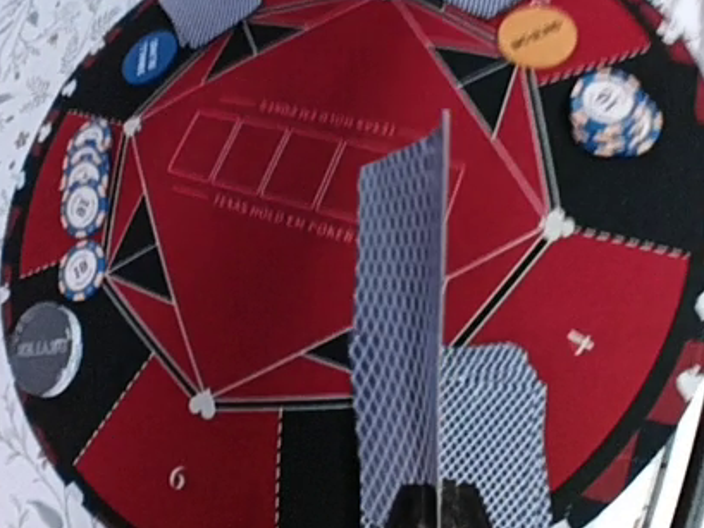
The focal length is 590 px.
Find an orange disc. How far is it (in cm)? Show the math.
Location: (539, 35)
Edges: (498, 37), (577, 37)
Apparent span = 577 - 498 = 79 px
Actual span: about 4.9 cm
Depth = focal length * actual span / apparent span = 590 * 4.9 / 79 = 36.6 cm
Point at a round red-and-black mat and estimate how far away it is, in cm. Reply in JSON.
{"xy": [288, 270], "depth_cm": 30.8}
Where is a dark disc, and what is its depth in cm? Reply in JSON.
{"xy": [43, 349], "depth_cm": 29.9}
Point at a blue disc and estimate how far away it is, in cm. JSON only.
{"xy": [150, 57], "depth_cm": 38.9}
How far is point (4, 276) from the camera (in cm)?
33.6
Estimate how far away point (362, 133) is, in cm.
33.7
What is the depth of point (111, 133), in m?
0.369
